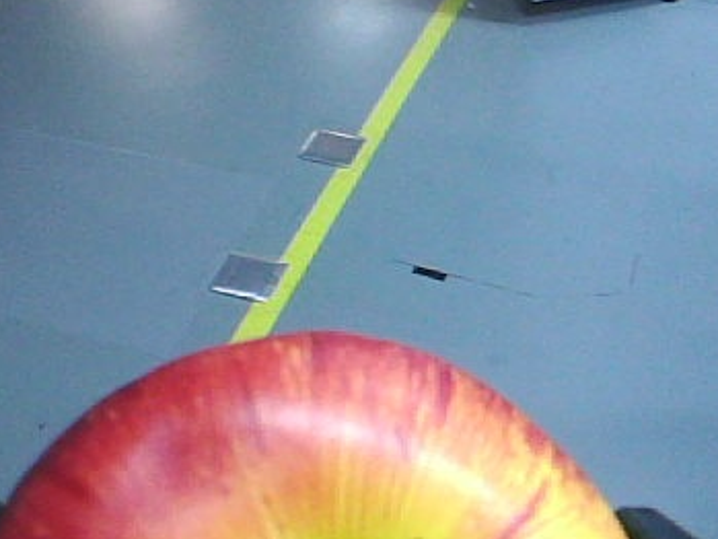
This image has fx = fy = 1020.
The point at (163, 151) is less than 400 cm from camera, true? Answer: yes
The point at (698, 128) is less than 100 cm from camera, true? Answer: no
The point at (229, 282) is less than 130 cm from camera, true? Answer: no
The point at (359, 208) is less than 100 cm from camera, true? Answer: no
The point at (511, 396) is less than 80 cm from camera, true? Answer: no
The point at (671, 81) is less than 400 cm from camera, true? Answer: yes
